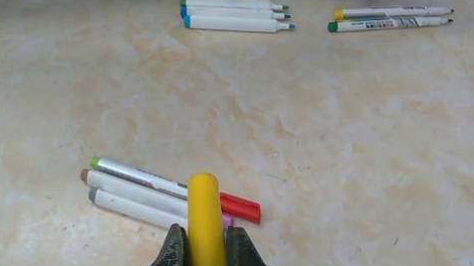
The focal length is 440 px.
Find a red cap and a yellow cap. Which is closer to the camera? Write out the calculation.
Red cap: at (236, 206), depth ≈ 32.6 cm
Yellow cap: at (206, 239), depth ≈ 13.1 cm
Comparison: 13.1 < 32.6
Answer: yellow cap
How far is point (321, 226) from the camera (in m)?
0.332
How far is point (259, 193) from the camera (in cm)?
34.5
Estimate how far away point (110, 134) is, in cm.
36.8
